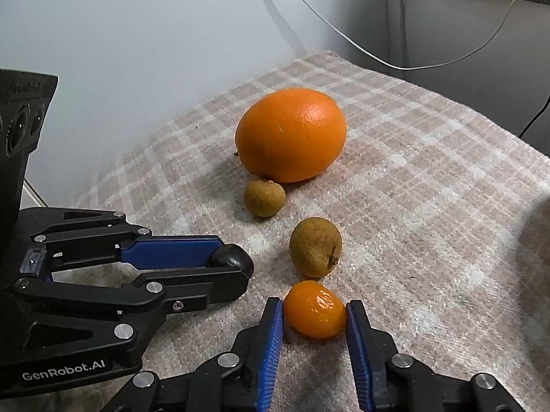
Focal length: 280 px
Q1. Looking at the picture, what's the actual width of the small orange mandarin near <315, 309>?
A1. Looks like 2.8 centimeters.

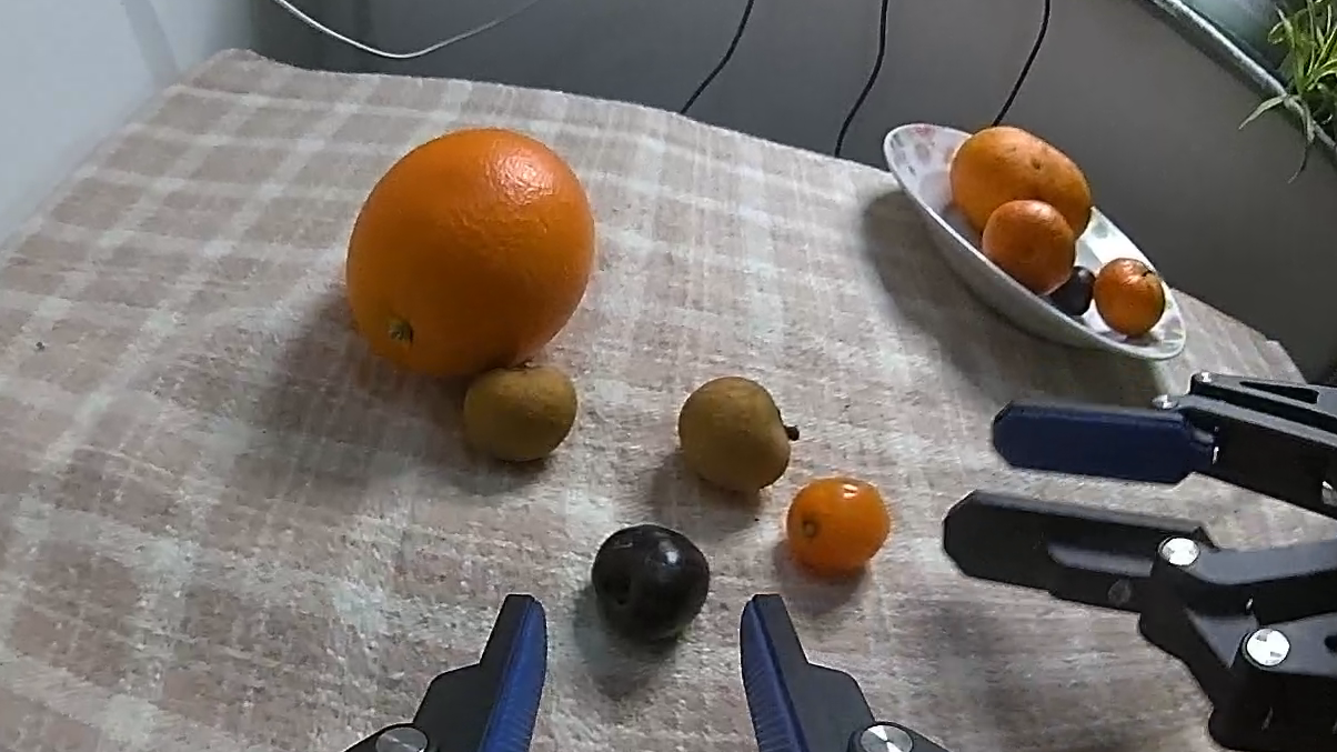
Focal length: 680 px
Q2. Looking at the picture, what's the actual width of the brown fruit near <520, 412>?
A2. Looks like 2.8 centimeters.

